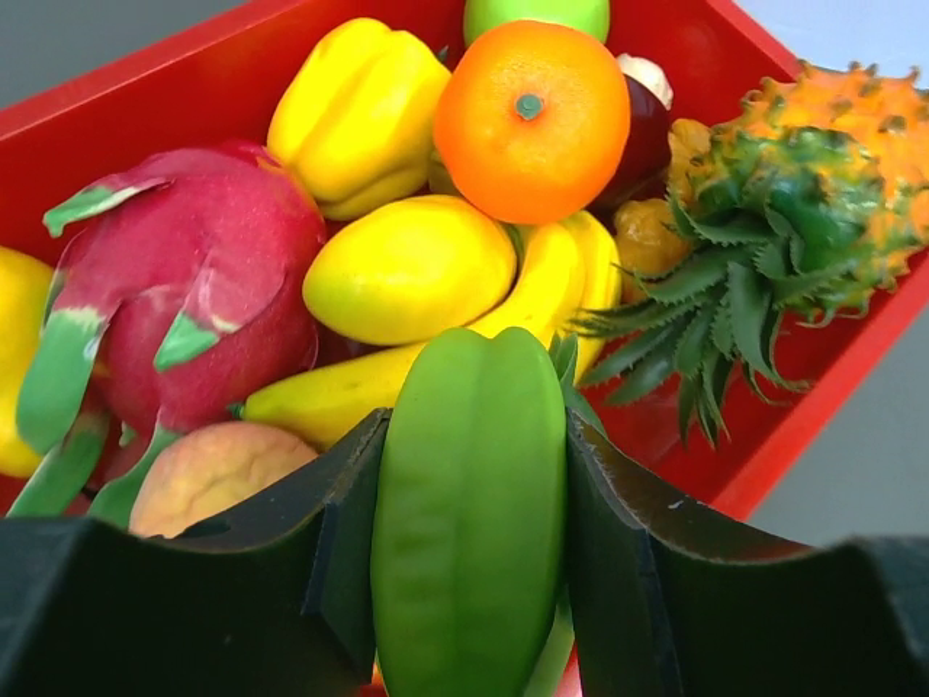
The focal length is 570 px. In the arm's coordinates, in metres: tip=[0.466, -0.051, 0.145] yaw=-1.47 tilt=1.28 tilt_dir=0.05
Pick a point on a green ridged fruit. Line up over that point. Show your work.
Green ridged fruit: pixel (472, 508)
Spot straight below the gripper: (475, 422)
Error right in the picture ≈ -0.006 m
Error up in the picture ≈ -0.028 m
Picture right, in the arm's axes = (cos(yaw), sin(yaw)) = (cos(-1.47), sin(-1.47)) = (0.101, -0.995)
Picture up, in the arm's axes = (-sin(yaw), cos(yaw)) = (0.995, 0.101)
Move = error right × picture right + error up × picture up = -0.006 × (0.101, -0.995) + (-0.028) × (0.995, 0.101) = (-0.028, 0.003) m
New position = tip + move = (0.466, -0.051) + (-0.028, 0.003) = (0.438, -0.048) m
Length of the move = √((-0.028)² + 0.003²) = 0.028 m
Lined up to begin with (within 0.02 m)? 0.028 ≥ 0.02, so no
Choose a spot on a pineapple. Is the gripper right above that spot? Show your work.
Pineapple: pixel (784, 190)
Spot straight below the gripper: (475, 422)
Error right in the picture ≈ 0.119 m
Error up in the picture ≈ 0.097 m
Picture right, in the arm's axes = (cos(yaw), sin(yaw)) = (cos(-1.47), sin(-1.47)) = (0.101, -0.995)
Picture up, in the arm's axes = (-sin(yaw), cos(yaw)) = (0.995, 0.101)
Move = error right × picture right + error up × picture up = 0.119 × (0.101, -0.995) + 0.097 × (0.995, 0.101) = (0.109, -0.109) m
New position = tip + move = (0.466, -0.051) + (0.109, -0.109) = (0.575, -0.160) m
Length of the move = √(0.109² + (-0.109)²) = 0.154 m
Lined up (within 0.02 m)? 0.154 ≥ 0.02, so no
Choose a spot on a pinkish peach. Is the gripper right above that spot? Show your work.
Pinkish peach: pixel (211, 471)
Spot straight below the gripper: (475, 422)
Error right in the picture ≈ -0.073 m
Error up in the picture ≈ -0.010 m
Picture right, in the arm's axes = (cos(yaw), sin(yaw)) = (cos(-1.47), sin(-1.47)) = (0.101, -0.995)
Picture up, in the arm's axes = (-sin(yaw), cos(yaw)) = (0.995, 0.101)
Move = error right × picture right + error up × picture up = -0.073 × (0.101, -0.995) + (-0.010) × (0.995, 0.101) = (-0.017, 0.072) m
New position = tip + move = (0.466, -0.051) + (-0.017, 0.072) = (0.449, 0.021) m
Length of the move = √((-0.017)² + 0.072²) = 0.074 m
Lined up (within 0.02 m)? 0.074 ≥ 0.02, so no
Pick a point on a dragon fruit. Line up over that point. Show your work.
Dragon fruit: pixel (190, 291)
Spot straight below the gripper: (475, 422)
Error right in the picture ≈ -0.089 m
Error up in the picture ≈ 0.047 m
Picture right, in the arm's axes = (cos(yaw), sin(yaw)) = (cos(-1.47), sin(-1.47)) = (0.101, -0.995)
Picture up, in the arm's axes = (-sin(yaw), cos(yaw)) = (0.995, 0.101)
Move = error right × picture right + error up × picture up = -0.089 × (0.101, -0.995) + 0.047 × (0.995, 0.101) = (0.038, 0.093) m
New position = tip + move = (0.466, -0.051) + (0.038, 0.093) = (0.504, 0.042) m
Length of the move = √(0.038² + 0.093²) = 0.100 m
Lined up to begin with (within 0.02 m)? 0.100 ≥ 0.02, so no
